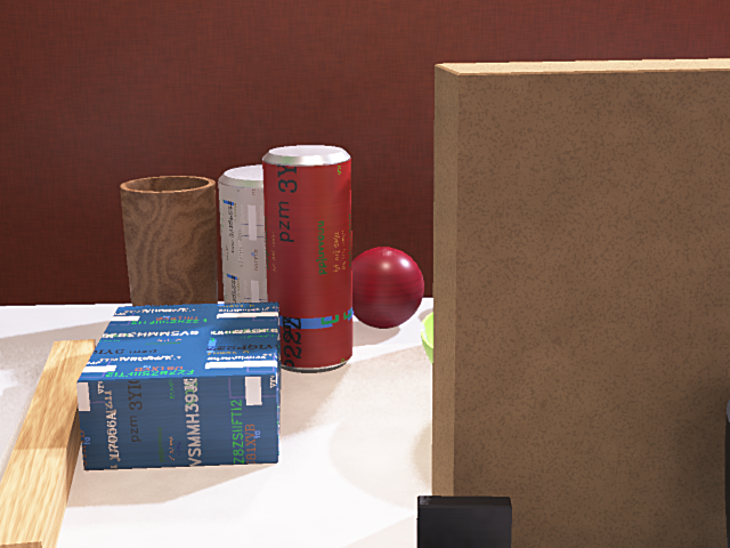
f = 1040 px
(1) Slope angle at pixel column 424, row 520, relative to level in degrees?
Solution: 90°
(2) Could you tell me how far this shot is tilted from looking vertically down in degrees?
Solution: 75°
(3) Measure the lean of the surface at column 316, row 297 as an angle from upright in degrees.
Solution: 0°
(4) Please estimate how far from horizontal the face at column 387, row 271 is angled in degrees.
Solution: 51°
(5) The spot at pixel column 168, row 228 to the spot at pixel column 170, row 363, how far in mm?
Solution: 193 millimetres
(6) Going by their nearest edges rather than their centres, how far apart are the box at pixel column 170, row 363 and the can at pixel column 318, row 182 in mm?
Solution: 4 millimetres
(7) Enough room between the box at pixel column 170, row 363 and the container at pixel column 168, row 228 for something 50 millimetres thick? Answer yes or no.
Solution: yes
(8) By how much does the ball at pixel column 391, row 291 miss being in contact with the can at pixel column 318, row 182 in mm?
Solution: 32 millimetres
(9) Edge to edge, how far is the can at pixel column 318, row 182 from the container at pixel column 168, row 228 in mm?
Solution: 75 millimetres
